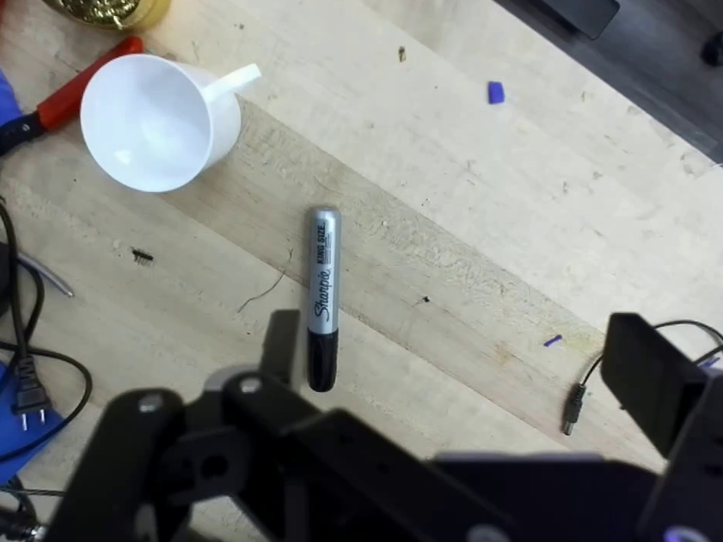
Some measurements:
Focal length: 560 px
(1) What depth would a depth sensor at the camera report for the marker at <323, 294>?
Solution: Close to 39.4 cm.
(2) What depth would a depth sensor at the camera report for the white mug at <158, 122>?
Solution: Close to 31.0 cm.
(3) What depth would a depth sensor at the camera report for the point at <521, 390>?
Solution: Close to 43.7 cm.
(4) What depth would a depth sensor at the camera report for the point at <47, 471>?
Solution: Close to 47.8 cm.
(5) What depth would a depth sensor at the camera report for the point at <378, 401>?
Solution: Close to 44.4 cm.
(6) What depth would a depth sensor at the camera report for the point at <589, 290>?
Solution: Close to 41.0 cm.
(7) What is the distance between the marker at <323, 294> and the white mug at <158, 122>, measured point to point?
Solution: Around 15.6 cm.
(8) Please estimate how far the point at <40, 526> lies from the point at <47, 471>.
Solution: I'd say 5.7 cm.
